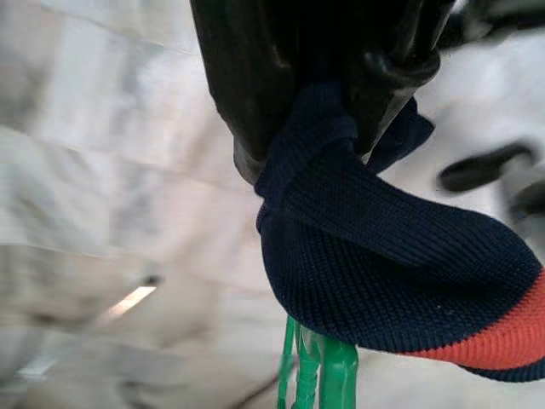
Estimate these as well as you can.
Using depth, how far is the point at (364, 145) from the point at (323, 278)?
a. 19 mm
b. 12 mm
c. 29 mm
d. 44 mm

c

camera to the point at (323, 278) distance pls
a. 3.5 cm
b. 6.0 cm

b

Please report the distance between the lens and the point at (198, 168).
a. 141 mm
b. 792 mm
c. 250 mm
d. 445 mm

b

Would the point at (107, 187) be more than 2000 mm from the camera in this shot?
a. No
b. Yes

a

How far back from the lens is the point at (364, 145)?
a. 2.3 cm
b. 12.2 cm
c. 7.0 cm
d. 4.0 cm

c

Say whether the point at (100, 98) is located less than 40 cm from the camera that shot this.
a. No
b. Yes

a

